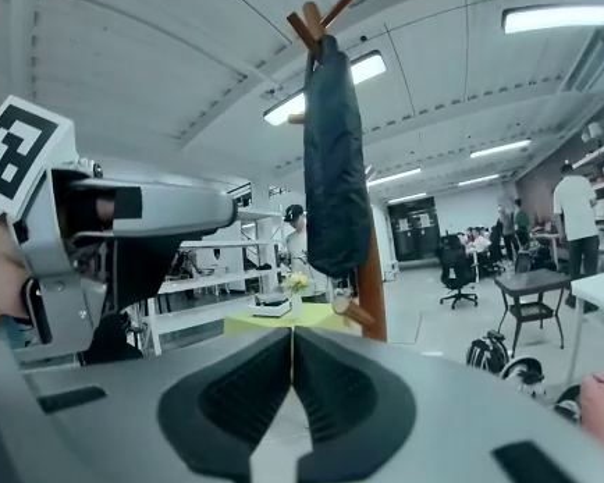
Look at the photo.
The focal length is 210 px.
the surface at <450, 153> depth from viewpoint (m): 3.52
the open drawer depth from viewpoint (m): Not visible
lens-to-surface at <163, 109> distance (m): 1.73
